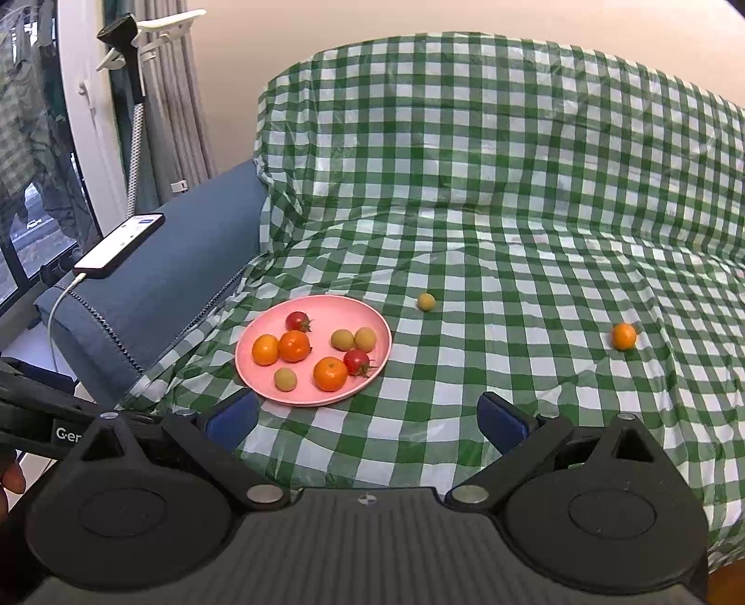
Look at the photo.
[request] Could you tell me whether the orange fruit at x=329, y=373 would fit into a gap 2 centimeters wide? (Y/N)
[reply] N
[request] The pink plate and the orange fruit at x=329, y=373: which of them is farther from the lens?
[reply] the pink plate
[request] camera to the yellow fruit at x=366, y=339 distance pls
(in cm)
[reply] 44.5 centimeters
